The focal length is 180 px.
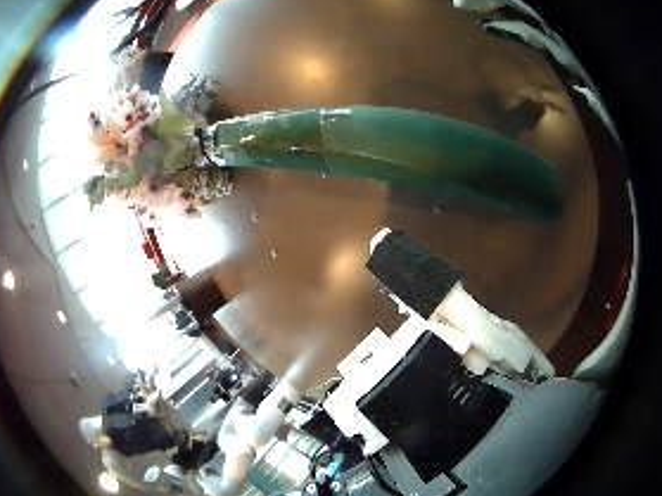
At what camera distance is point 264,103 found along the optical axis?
13.0 centimetres

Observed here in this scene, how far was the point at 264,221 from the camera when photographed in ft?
0.65

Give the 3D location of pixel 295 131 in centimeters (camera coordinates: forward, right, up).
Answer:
(7.8, -1.6, 5.8)

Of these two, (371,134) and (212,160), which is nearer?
(371,134)

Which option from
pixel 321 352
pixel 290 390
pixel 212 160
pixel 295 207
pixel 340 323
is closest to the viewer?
pixel 212 160

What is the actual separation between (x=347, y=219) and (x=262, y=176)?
10.1 cm

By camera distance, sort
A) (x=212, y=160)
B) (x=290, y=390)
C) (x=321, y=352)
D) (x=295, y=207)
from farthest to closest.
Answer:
(x=290, y=390), (x=321, y=352), (x=295, y=207), (x=212, y=160)

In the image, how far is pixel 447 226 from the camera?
11.5cm

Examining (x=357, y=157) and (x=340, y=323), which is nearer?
(x=357, y=157)

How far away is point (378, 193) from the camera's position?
12.8 cm

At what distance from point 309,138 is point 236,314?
45.1 cm

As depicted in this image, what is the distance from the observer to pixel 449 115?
0.270 ft

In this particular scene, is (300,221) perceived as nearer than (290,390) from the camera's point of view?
Yes

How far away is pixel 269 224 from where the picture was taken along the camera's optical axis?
19.6 centimetres

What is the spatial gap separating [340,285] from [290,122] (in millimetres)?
152

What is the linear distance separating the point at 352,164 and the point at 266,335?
15.32 inches

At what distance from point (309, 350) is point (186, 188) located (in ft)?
1.00

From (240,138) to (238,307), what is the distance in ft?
1.24

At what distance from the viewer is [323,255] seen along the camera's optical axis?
0.18 m

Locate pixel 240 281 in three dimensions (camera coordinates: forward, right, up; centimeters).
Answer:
(29.7, -16.2, -6.1)

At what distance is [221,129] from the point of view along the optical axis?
0.09 m

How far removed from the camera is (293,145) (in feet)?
0.27

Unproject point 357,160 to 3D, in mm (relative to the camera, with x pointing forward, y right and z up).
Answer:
(79, 13, 41)
